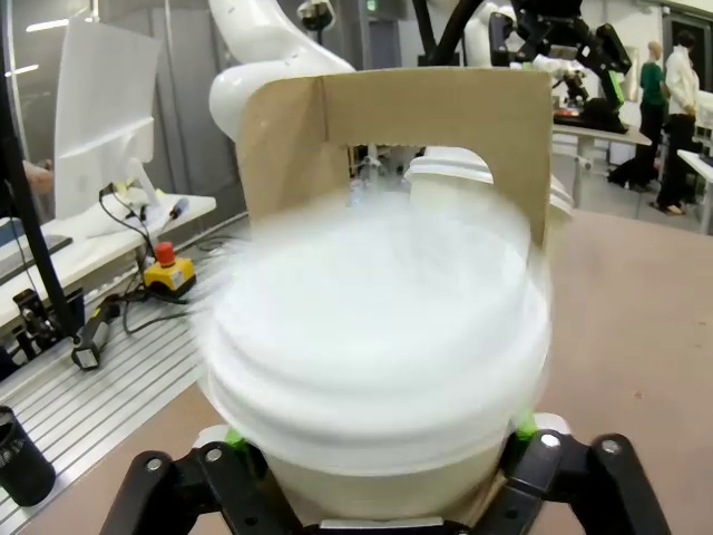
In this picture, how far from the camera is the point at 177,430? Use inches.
10.9
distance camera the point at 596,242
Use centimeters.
51.6
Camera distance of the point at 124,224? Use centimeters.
82.9
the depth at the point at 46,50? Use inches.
72.7
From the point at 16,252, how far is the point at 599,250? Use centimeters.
129.1
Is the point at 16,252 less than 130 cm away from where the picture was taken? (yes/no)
yes
